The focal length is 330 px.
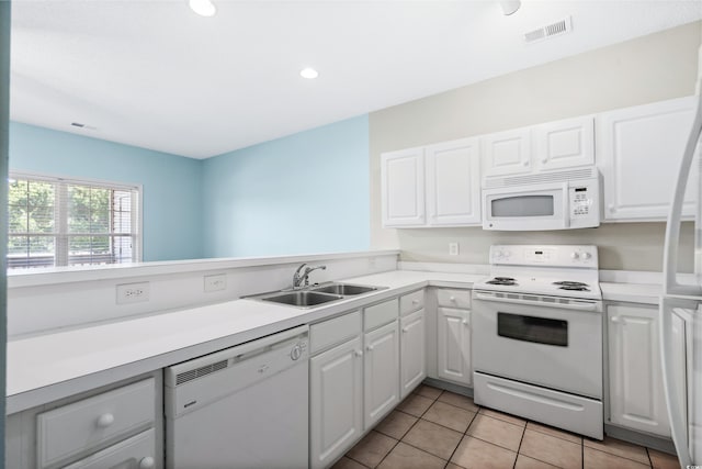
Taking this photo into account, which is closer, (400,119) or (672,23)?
(672,23)

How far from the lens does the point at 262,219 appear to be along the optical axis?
4918 millimetres

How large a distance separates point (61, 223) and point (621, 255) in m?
6.12

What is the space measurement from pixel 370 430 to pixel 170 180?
500 centimetres

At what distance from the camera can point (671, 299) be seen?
40.8 inches

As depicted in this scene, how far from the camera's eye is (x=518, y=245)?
2.74m

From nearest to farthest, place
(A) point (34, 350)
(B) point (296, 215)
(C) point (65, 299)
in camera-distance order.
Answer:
(A) point (34, 350), (C) point (65, 299), (B) point (296, 215)

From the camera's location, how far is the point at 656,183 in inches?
83.0

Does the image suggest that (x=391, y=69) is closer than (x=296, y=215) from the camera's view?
Yes

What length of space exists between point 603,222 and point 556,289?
27.5 inches

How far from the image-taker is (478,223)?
2.76 m

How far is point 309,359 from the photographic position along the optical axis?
4.99 feet

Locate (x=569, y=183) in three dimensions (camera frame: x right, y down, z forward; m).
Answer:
(1.52, -0.35, 2.28)

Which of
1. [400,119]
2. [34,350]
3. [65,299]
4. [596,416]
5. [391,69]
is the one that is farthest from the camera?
[400,119]

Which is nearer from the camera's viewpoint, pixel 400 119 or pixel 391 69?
pixel 391 69

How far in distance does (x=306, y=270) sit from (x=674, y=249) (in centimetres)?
178

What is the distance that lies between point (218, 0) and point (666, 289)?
8.56 ft

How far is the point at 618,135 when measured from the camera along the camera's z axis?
221cm

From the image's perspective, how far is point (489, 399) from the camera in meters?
2.30

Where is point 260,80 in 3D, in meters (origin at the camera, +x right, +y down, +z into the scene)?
(-0.84, -1.42, 3.04)

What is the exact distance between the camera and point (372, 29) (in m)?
2.29

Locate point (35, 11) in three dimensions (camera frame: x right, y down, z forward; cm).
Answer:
(-201, -142, 209)

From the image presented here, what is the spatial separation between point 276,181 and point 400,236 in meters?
2.15
